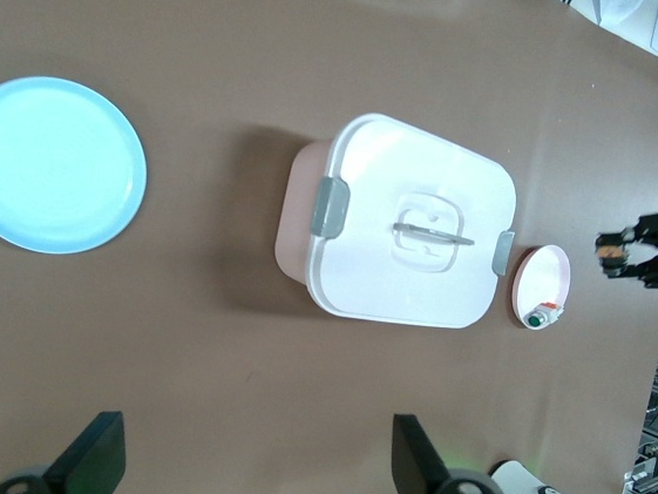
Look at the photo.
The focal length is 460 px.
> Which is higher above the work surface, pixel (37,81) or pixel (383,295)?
Of pixel (37,81) and pixel (383,295), pixel (383,295) is higher.
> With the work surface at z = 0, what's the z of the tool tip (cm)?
The fingertips are 44 cm off the work surface.
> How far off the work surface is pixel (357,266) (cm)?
Relative to the work surface, the height of pixel (357,266) is 15 cm.
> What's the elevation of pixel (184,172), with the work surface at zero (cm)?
Relative to the work surface, the height of pixel (184,172) is 0 cm.
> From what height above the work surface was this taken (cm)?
The lens's height over the work surface is 57 cm.
